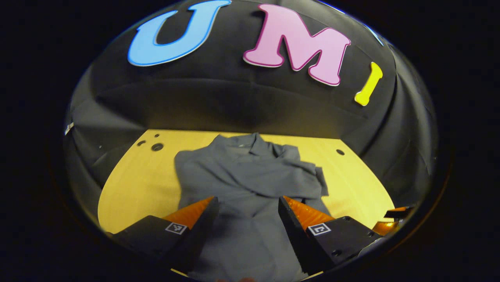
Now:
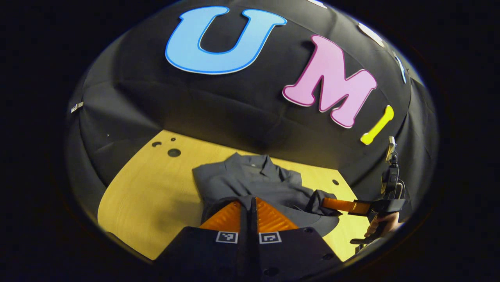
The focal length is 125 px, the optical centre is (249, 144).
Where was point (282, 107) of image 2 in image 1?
[250, 73]
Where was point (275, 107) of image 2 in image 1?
[242, 75]
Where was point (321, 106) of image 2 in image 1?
[293, 65]
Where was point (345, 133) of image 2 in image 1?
[334, 92]
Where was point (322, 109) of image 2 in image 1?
[297, 68]
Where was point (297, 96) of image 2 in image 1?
[262, 58]
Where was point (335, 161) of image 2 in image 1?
[334, 129]
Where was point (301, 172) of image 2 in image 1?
[298, 145]
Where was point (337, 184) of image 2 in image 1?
[343, 154]
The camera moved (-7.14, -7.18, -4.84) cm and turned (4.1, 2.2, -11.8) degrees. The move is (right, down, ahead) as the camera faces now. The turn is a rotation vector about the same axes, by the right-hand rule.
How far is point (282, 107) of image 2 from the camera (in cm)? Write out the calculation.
In image 1: (250, 73)
Lens distortion: too large to triangulate
Depth by eye: about 37.8 cm
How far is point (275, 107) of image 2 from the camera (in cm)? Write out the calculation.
In image 1: (242, 75)
Lens distortion: too large to triangulate
Depth by eye: about 37.8 cm
